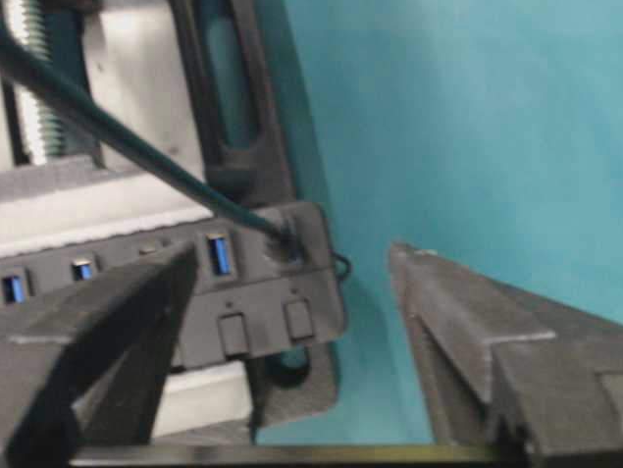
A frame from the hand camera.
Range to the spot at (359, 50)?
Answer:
about 0.267 metres
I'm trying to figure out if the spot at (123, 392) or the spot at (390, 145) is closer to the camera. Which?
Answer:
the spot at (123, 392)
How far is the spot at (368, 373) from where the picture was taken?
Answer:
about 0.250 metres
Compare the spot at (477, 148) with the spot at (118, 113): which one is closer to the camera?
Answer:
the spot at (118, 113)
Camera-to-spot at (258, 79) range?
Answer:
about 0.252 metres
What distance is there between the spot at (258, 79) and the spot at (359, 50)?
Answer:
about 0.046 metres
